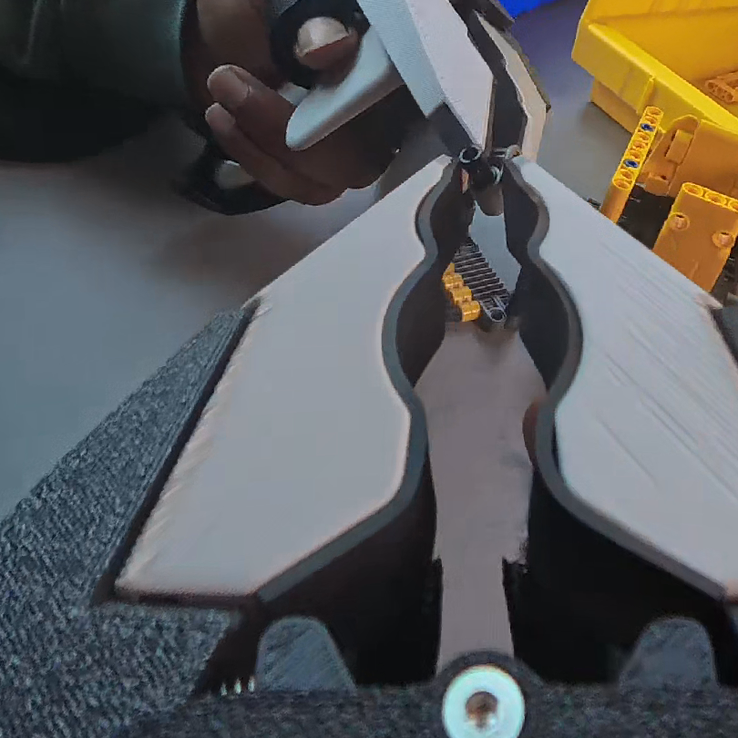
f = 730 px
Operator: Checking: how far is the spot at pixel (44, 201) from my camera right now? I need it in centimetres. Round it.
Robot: Estimated at 31 centimetres.
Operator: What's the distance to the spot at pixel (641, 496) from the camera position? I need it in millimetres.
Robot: Its depth is about 71 millimetres.
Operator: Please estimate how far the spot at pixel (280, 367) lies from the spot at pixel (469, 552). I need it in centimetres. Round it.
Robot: Approximately 16 centimetres.
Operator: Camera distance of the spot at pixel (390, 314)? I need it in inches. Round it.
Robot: I'd estimate 4 inches.
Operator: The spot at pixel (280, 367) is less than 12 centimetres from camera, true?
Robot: Yes
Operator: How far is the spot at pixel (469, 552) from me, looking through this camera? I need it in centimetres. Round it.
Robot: 23 centimetres, roughly.
